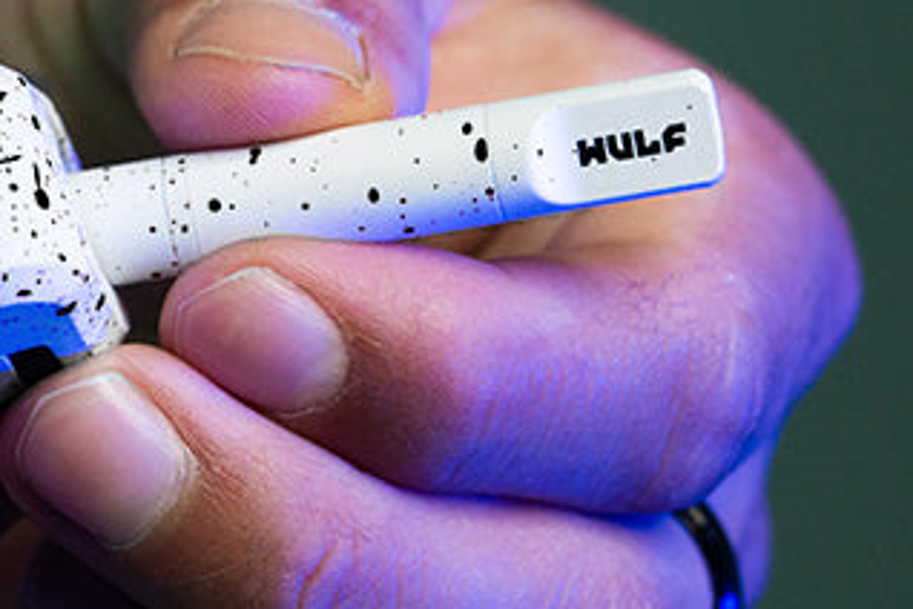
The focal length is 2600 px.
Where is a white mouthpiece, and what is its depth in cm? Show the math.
Pixel: (406, 173)
Edges: (84, 225), (722, 127)
Span in the image = sqrt((722 - 84)^2 + (225 - 127)^2) = 645 px
True span: about 5.1 cm
Distance = focal length * true span / span in the image = 2600 * 5.1 / 645 = 20.6 cm
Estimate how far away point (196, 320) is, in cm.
21.6
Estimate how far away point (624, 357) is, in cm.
23.6
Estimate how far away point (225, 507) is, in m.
0.221
